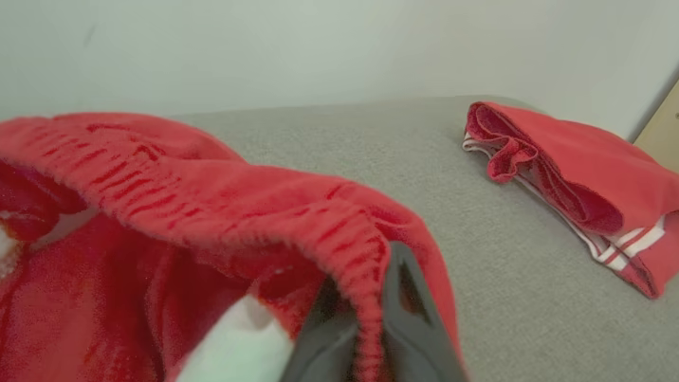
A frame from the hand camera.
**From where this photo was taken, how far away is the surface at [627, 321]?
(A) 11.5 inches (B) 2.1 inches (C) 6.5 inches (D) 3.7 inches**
(A) 11.5 inches

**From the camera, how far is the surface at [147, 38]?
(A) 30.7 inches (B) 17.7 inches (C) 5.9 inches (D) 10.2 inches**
(B) 17.7 inches

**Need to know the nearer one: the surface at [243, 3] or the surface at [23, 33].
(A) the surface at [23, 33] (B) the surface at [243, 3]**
(A) the surface at [23, 33]

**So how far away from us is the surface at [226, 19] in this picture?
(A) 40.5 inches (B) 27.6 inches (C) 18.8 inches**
(C) 18.8 inches

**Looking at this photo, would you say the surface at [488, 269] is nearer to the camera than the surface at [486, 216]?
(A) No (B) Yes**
(B) Yes

